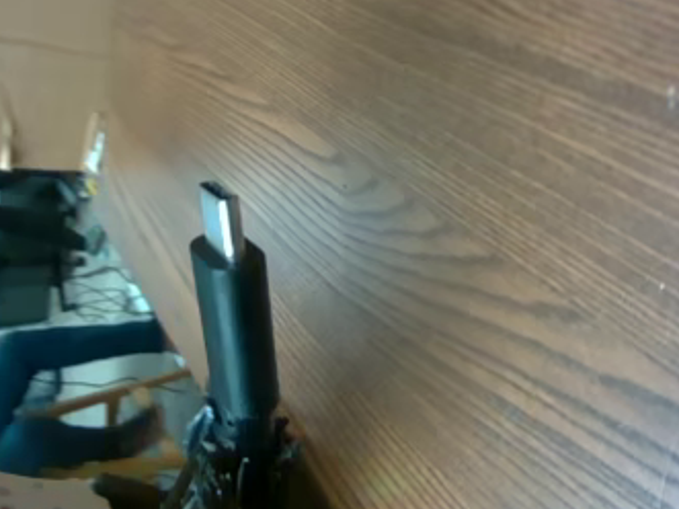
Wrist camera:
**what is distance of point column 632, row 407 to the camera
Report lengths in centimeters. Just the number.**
27.5

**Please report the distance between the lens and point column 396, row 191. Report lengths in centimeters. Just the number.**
37.7

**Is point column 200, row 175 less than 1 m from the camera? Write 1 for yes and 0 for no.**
1

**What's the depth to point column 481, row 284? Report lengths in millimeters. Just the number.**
333

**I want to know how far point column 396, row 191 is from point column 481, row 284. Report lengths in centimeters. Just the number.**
7.5

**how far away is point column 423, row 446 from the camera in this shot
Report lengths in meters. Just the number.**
0.367

